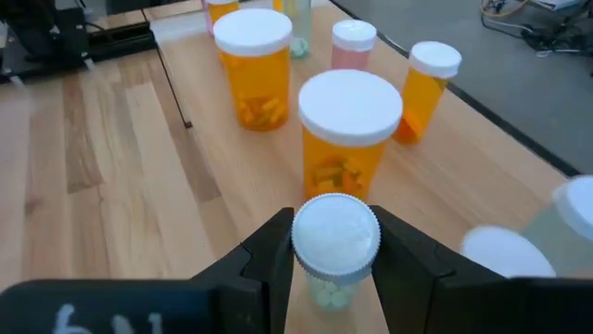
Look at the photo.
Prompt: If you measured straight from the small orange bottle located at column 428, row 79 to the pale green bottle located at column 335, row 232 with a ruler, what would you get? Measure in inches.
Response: around 4.7 inches

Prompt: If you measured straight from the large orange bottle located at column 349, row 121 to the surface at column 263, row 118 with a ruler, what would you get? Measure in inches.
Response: around 3.7 inches

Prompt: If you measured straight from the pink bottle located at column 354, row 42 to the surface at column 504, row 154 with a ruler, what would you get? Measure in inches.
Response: around 4.8 inches

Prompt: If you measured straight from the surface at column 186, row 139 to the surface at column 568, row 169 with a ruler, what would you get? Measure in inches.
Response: around 74.8 inches

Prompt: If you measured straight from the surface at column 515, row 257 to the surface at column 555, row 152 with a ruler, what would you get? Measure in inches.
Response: around 78.5 inches

